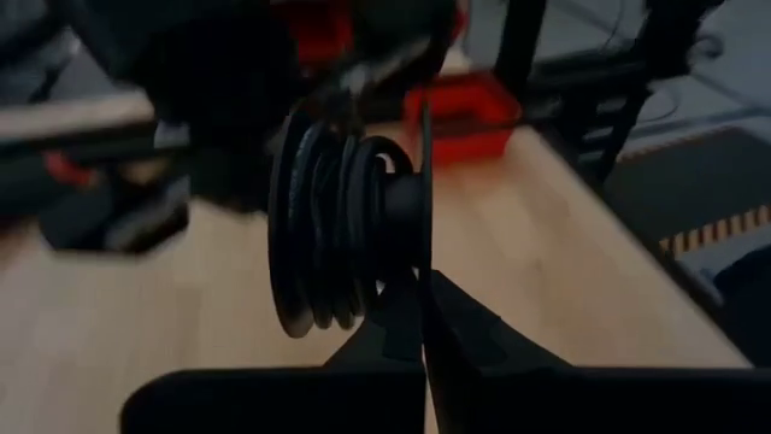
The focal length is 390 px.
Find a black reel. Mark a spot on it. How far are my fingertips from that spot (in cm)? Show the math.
Where the fingertips would meet: pixel (424, 288), depth ≈ 11.0 cm
Black reel: pixel (349, 203), depth ≈ 10.7 cm
Forward = object depth − fingertip depth = 10.7 − 11.0 = -0.3 cm
Right of the fingertips ≈ -2.1 cm
Down from the fingertips ≈ -2.4 cm
Straight-line distance = √(forward² + right² + down²) = √((-0.3)² + (-2.1)² + (-2.4)²) = 3.2 cm
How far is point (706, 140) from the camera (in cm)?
171.8
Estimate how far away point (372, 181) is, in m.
0.11
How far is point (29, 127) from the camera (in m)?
0.50
